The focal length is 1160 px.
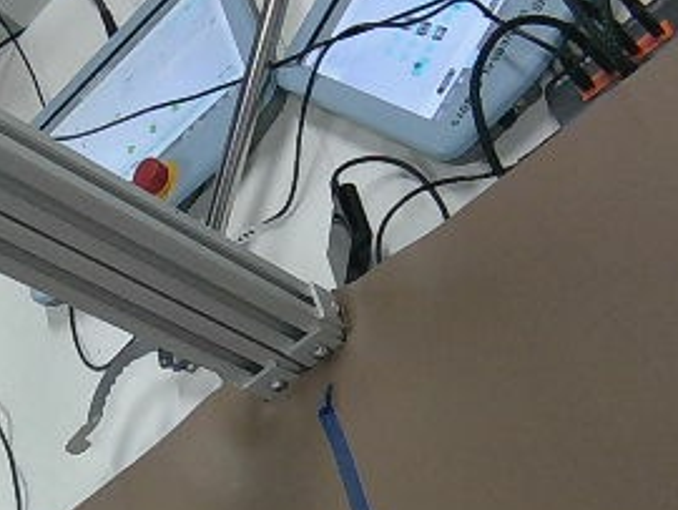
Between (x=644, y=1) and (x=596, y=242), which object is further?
(x=644, y=1)

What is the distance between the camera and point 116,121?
101.6cm

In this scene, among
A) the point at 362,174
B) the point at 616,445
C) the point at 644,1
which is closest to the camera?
the point at 616,445

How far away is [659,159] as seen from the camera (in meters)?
0.56

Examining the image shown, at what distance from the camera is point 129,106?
3.332 ft

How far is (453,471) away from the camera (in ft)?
1.84

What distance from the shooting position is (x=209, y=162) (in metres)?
0.91

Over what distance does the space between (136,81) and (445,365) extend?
20.82 inches

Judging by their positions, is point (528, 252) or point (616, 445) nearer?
point (616, 445)

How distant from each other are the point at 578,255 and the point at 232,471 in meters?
0.23

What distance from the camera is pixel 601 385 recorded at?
0.53m

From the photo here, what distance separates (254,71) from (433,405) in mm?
382

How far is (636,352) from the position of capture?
1.737 feet

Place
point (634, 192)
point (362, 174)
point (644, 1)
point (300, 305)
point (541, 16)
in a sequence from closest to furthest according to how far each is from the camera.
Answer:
point (634, 192) → point (300, 305) → point (541, 16) → point (644, 1) → point (362, 174)

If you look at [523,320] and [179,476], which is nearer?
[523,320]

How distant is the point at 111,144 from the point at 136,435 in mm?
271

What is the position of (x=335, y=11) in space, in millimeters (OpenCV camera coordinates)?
(-5, -176, 875)

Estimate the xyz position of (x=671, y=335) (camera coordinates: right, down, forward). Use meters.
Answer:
(0.140, 0.035, 0.523)

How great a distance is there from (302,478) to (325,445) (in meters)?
0.02

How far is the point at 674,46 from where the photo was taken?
1.913 feet

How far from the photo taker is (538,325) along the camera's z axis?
56.7 cm

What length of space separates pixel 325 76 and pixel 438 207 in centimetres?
14.6

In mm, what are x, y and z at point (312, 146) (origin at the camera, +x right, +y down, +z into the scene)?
(-20, -79, 876)
